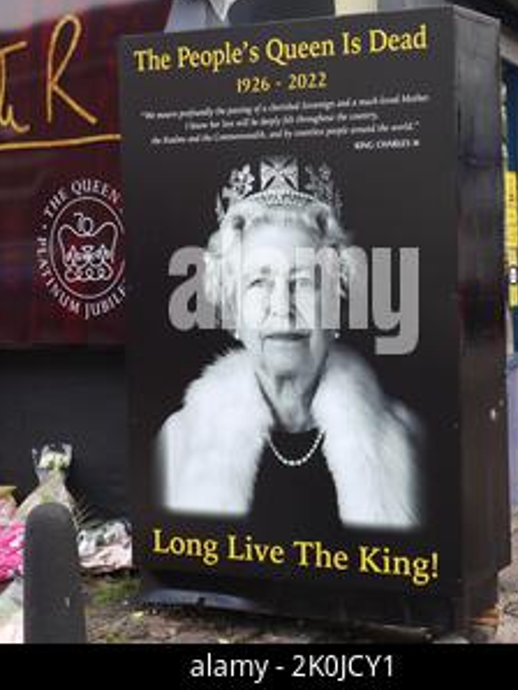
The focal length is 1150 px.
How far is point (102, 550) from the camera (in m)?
5.61
